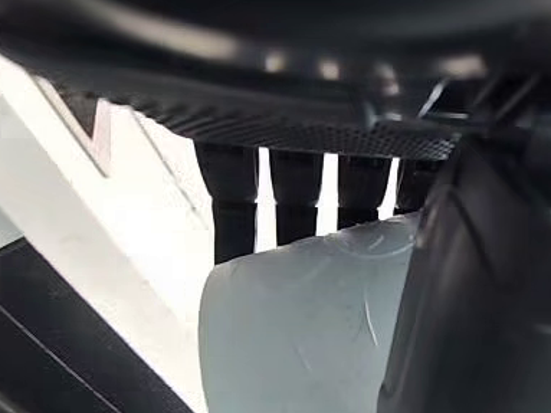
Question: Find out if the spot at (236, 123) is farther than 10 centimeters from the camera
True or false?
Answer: False.

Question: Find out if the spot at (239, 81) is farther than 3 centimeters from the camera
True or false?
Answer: True.

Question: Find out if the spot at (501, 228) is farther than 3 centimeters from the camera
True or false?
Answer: True.

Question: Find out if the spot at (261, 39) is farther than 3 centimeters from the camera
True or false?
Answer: True.

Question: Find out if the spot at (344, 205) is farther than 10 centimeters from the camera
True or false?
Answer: True.

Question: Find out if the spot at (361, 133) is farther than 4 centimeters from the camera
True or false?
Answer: True.

